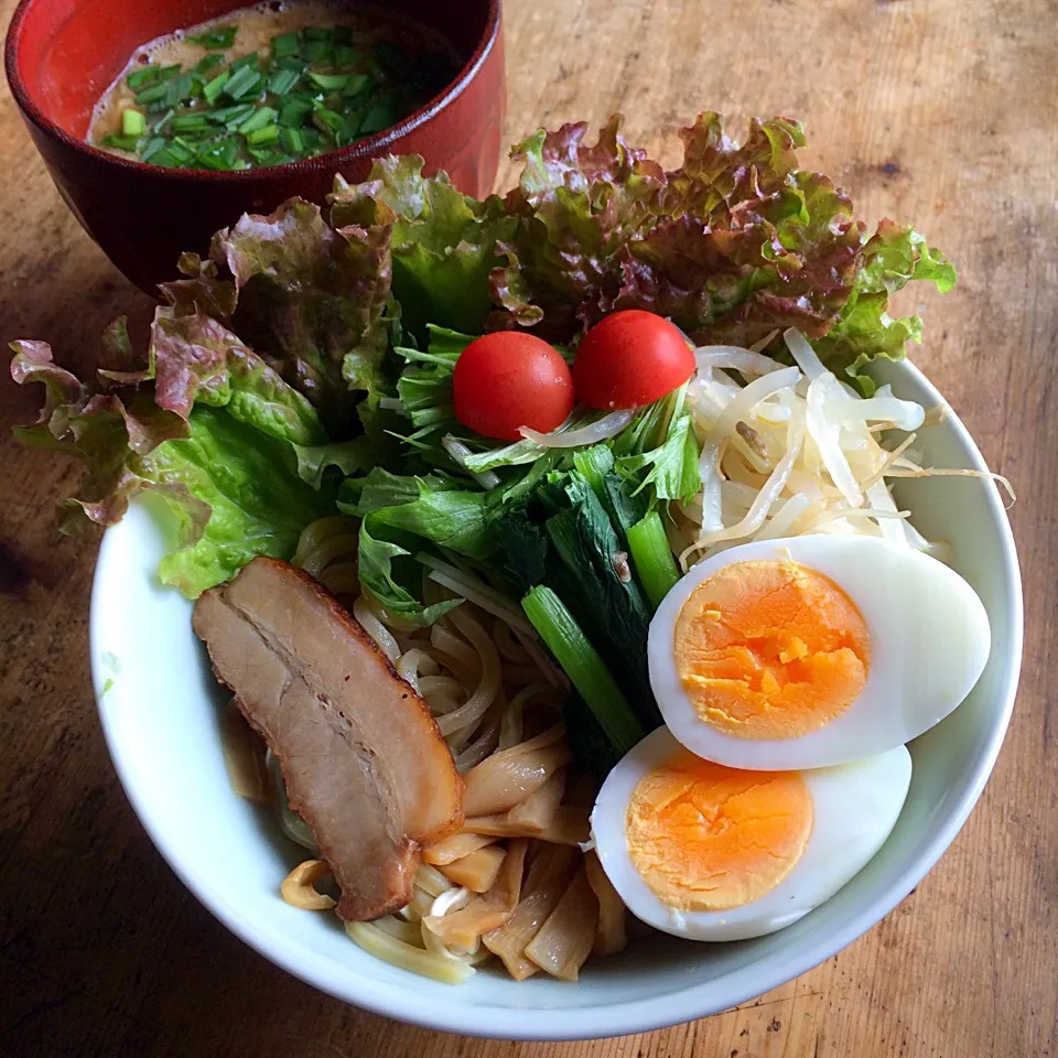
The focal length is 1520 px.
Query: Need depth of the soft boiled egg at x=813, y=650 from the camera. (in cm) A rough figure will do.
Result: 27
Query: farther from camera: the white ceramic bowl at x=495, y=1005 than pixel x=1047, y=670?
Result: No
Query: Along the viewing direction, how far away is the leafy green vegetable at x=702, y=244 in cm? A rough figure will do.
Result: 30
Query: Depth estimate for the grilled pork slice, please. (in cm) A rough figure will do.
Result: 28
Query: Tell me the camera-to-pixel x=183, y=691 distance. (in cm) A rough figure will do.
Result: 28
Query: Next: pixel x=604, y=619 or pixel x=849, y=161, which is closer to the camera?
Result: pixel x=604, y=619
